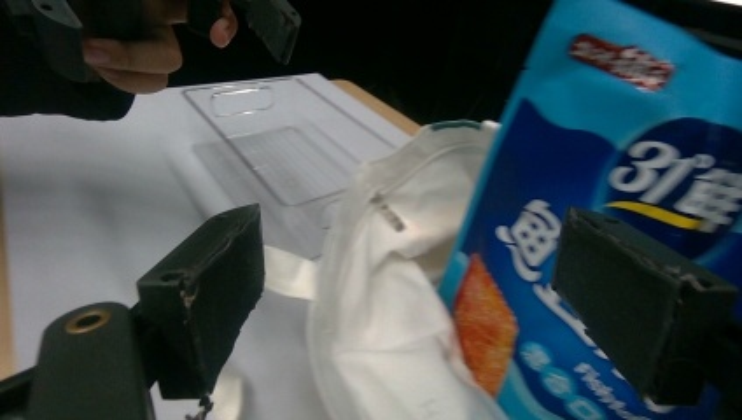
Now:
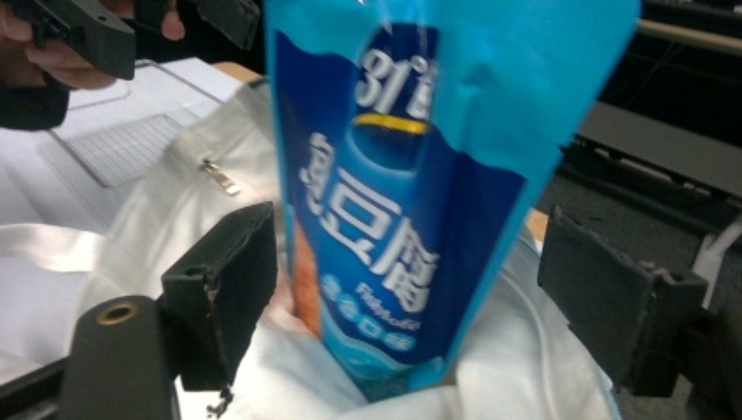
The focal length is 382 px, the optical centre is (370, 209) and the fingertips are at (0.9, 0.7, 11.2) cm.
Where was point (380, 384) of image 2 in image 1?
out of view
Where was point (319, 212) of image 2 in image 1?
[533, 279]
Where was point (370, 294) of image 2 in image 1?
[594, 378]
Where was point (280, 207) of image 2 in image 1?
[445, 252]
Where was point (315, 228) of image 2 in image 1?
[524, 294]
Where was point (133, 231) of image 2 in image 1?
[333, 262]
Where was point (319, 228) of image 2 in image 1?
[530, 295]
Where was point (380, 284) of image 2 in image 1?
[610, 371]
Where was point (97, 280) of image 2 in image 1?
[316, 310]
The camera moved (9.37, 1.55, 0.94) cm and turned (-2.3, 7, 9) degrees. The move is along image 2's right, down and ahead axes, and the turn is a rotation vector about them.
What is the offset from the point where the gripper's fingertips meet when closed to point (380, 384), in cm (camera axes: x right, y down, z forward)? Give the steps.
Match in image 1: out of view, so can't triangulate
Depth ≈ 20.9 cm
Right of the camera = (x − centre x) × depth / focal length = (380 − 370) × 20.9 / 382 = 0.5 cm
Down from the camera = (y − centre y) × depth / focal length = (384 − 209) × 20.9 / 382 = 9.6 cm
Offset = (right, down, depth) − fingertips = (0.5, 9.6, 20.9) − (0.9, 0.7, 11.2) = (-0.4, 8.9, 9.7) cm
Would the fingertips close on that exact spot? no
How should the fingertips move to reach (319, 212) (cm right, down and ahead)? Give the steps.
Match in image 1: (533, 279)
Lens distortion: small
Without the rotation = (533, 279) rotated by (2.3, -7, -9) degrees = (487, 239)
Shift in x = 487 − 319 = 168 px
Pixels from centre = 487 − 370 = 117 px
Depth = (focal length × move right − pixels from centre × move ahead) / shift = (382 × 9.37 − 117 × 0.94) / 168 = (3579.34 − 109.98) / 168 = 3469.36 / 168 = 20.7 cm
Right of the camera = (x − centre x) × depth / focal length = (319 − 370) × 20.7 / 382 = -2.8 cm
Down from the camera = (y − centre y) × depth / focal length = (212 − 209) × 20.7 / 382 = 0.2 cm
Offset = (right, down, depth) − fingertips = (-2.8, 0.2, 20.7) − (0.9, 0.7, 11.2) = (-3.7, -0.5, 9.5) cm
Would the fingertips close on that exact spot? no
